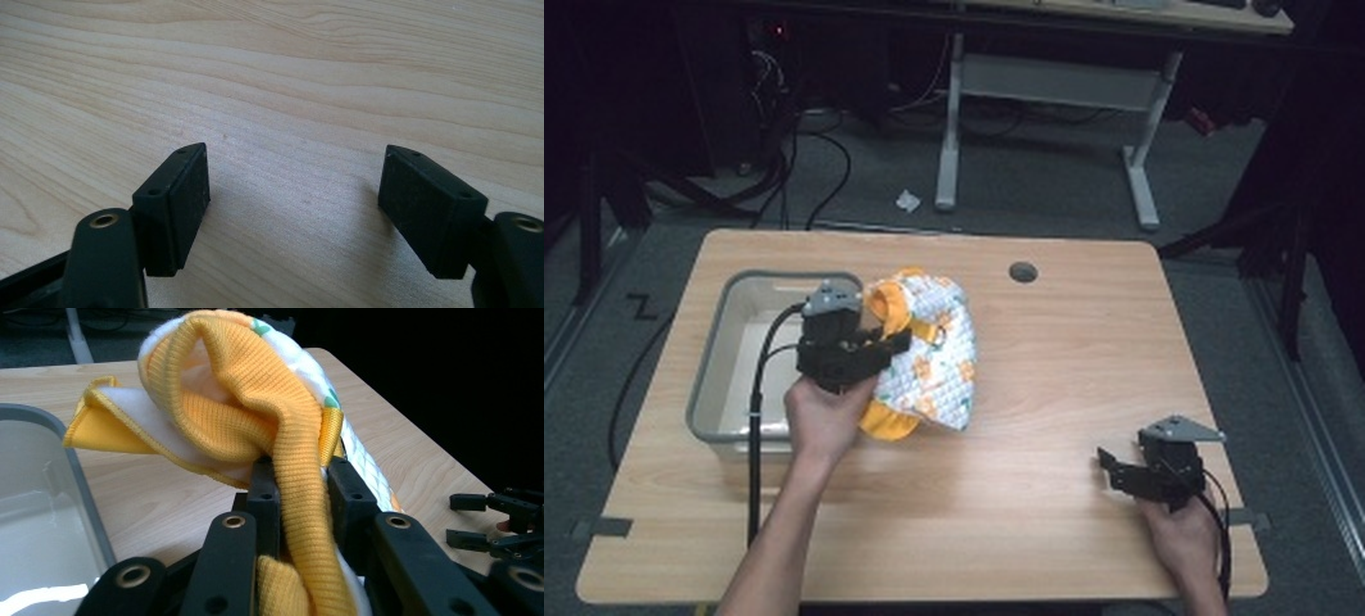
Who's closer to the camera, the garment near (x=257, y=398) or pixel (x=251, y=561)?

Pixel (x=251, y=561).

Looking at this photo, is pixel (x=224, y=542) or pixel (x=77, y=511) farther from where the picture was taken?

Pixel (x=77, y=511).

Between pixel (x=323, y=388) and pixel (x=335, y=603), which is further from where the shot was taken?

Pixel (x=323, y=388).

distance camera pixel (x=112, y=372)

~0.364 m.

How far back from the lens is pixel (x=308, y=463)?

~0.088 m.

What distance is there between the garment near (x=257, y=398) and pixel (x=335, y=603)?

~0.064 m.

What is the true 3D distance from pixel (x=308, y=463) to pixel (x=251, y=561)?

~0.039 m.

